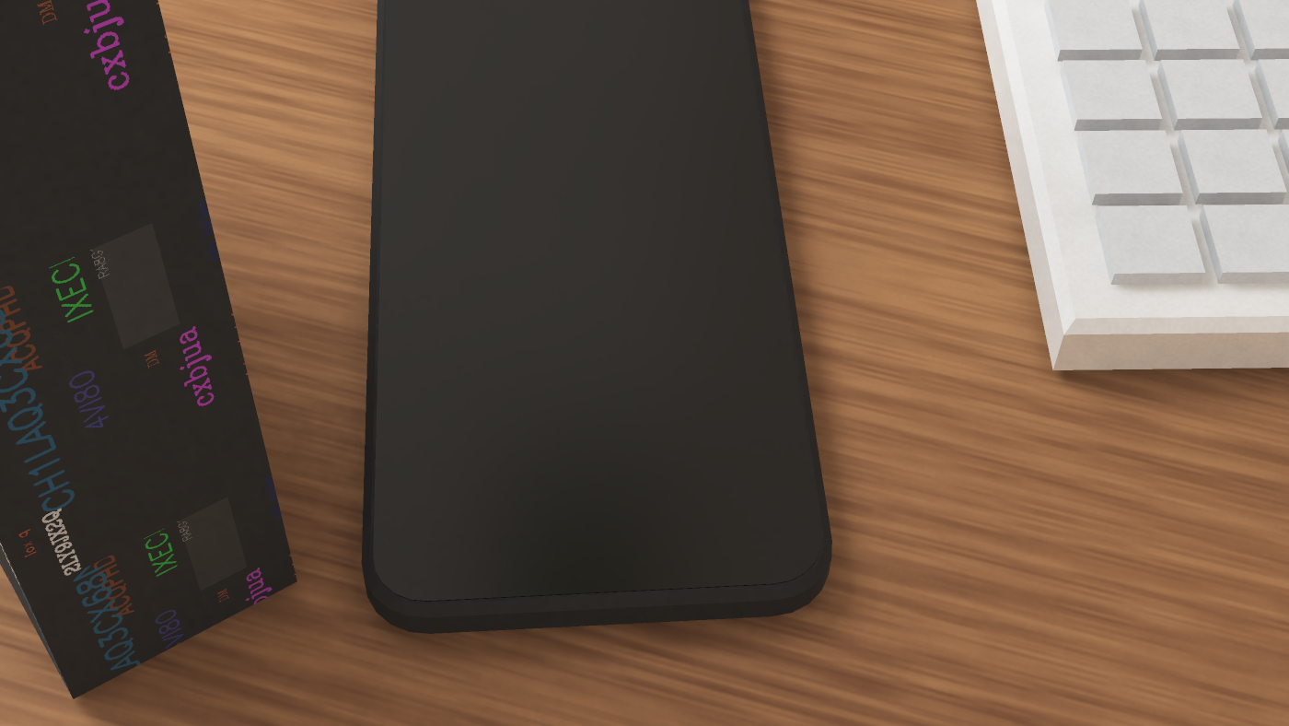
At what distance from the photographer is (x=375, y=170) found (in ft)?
1.156

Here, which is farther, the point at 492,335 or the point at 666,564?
the point at 492,335

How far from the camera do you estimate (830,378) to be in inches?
13.10

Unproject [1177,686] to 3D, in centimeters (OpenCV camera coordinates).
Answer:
(8.4, 5.1, 29.6)

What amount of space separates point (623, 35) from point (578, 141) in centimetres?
3.1

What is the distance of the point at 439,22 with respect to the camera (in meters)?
0.376

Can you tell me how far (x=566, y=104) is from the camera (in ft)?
1.190

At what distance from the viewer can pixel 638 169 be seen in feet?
1.155

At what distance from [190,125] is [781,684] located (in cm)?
16.5

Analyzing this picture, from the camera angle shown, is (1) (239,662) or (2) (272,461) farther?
(2) (272,461)

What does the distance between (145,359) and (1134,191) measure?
0.182 metres

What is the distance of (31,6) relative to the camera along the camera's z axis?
0.199 meters

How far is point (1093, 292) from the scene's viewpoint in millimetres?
328

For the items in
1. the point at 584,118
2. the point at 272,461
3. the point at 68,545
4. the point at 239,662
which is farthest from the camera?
the point at 584,118

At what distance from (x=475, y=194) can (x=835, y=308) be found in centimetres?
7.0

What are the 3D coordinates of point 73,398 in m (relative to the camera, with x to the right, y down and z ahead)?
(-0.074, 0.005, 0.244)

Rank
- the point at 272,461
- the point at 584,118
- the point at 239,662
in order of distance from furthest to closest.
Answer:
1. the point at 584,118
2. the point at 272,461
3. the point at 239,662

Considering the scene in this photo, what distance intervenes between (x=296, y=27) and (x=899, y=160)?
0.416 ft

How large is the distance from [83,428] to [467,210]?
0.111 meters

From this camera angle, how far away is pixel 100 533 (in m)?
0.266

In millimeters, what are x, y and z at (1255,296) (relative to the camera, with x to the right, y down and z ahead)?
(107, -12, 328)

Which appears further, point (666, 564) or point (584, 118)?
point (584, 118)

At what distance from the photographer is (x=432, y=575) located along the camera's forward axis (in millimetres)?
296
